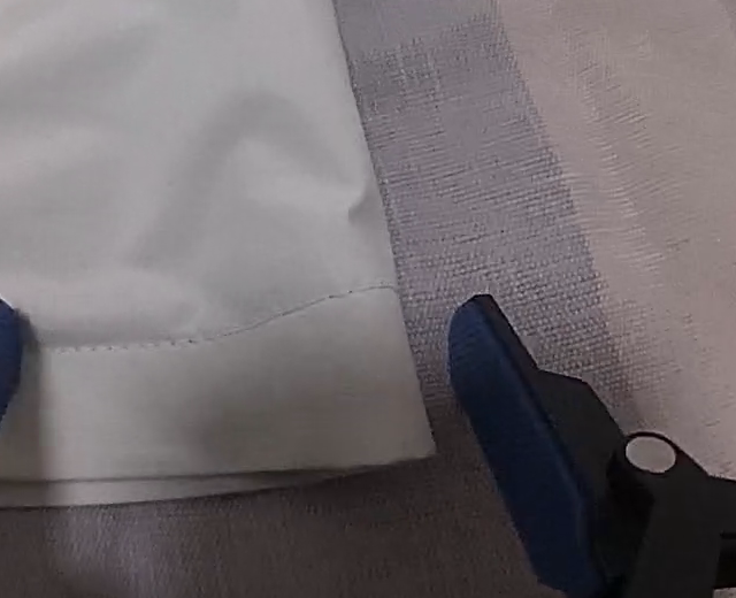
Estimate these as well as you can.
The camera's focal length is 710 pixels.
- What's the distance from my viewpoint to the surface at (317, 483)? Answer in inches. A rough figure will do.
= 4
- What's the distance from my viewpoint to the surface at (374, 205)? Answer in inches. A rough figure will do.
= 4
- What's the distance from my viewpoint to the surface at (90, 370)? Answer in inches. A rough figure will do.
= 4
- What's the distance from my viewpoint to the surface at (526, 135)? Answer in inches. A rough figure will do.
= 5
- What's the distance from my viewpoint to the surface at (78, 52)? Answer in inches. A rough figure will do.
= 4
- What's the distance from my viewpoint to the surface at (541, 48)? Answer in inches. A rough figure will do.
= 5
